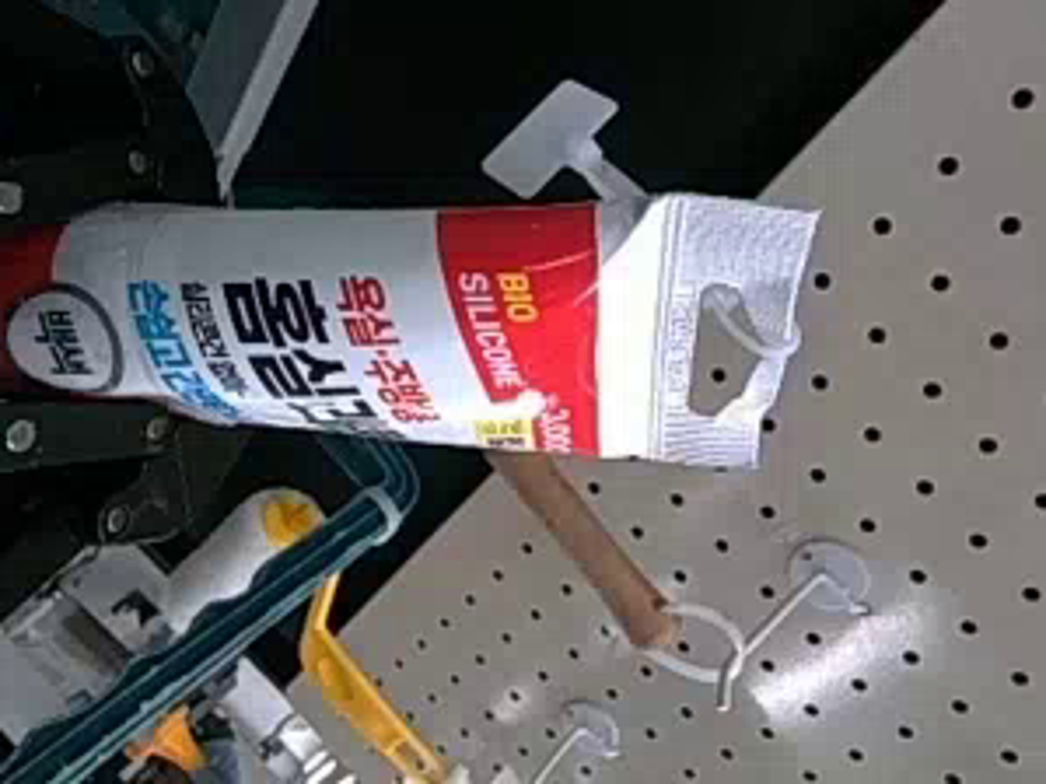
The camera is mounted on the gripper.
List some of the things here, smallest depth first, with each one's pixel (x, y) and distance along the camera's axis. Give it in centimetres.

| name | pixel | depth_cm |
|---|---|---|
| wooden tool handle | [631, 596] | 25.5 |
| metal pegboard hook | [827, 575] | 31.9 |
| yellow plastic tool | [288, 516] | 33.0 |
| metal pegboard hook | [592, 733] | 41.0 |

